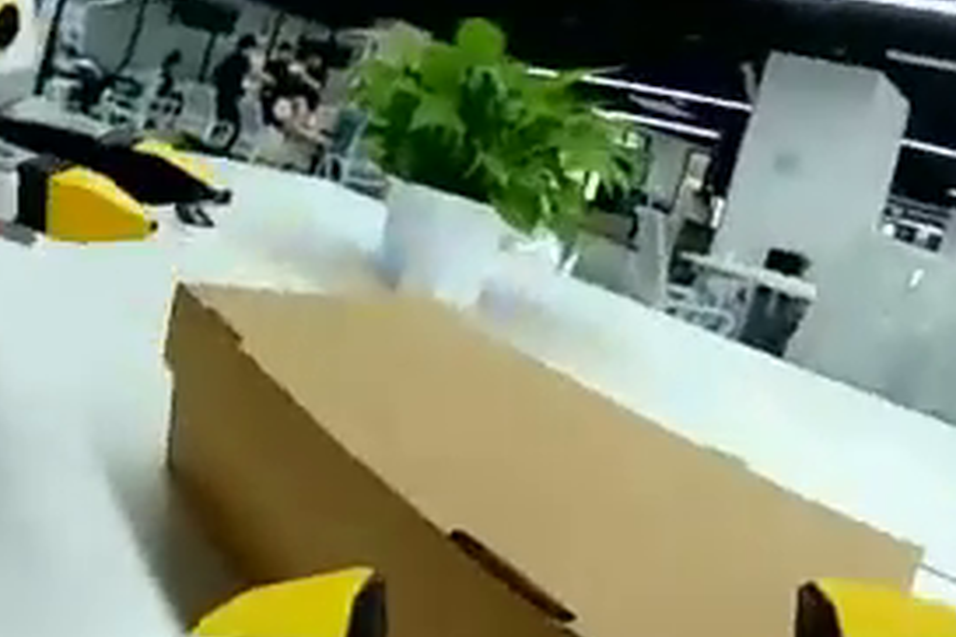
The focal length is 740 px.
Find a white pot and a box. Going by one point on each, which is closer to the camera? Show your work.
White pot: at (442, 239), depth: about 86.8 cm
Box: at (590, 572), depth: about 17.3 cm
Comparison: 17.3 < 86.8
Answer: box
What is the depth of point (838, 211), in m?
5.55
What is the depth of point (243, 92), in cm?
517.5
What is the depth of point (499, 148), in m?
0.84
